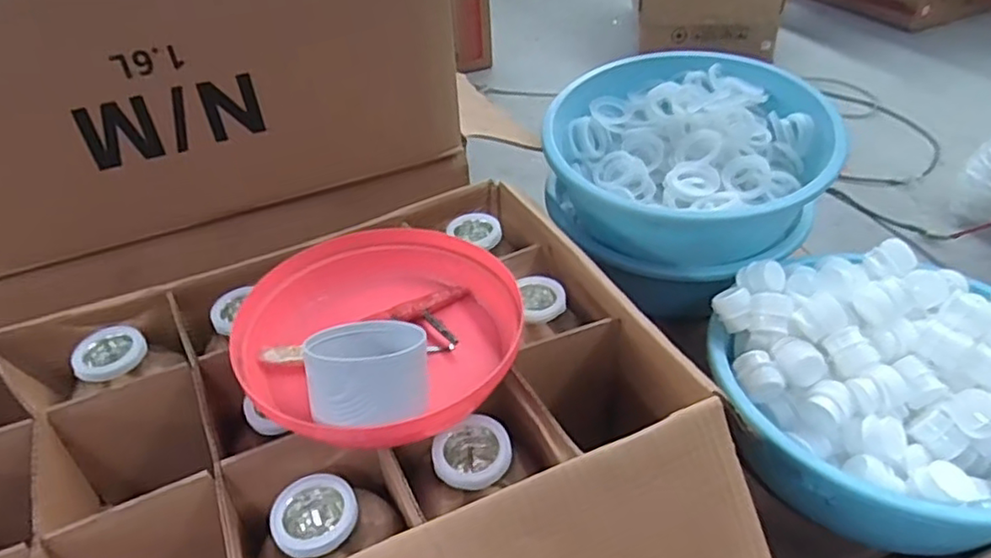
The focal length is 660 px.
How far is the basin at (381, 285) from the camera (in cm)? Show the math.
Endpoints: (229, 336), (522, 336)
Real span ~ 24.3 cm
Apparent span = 522 - 229 = 293 px
Distance from the camera = focal length * real span / apparent span = 660 * 24.3 / 293 = 54.7 cm
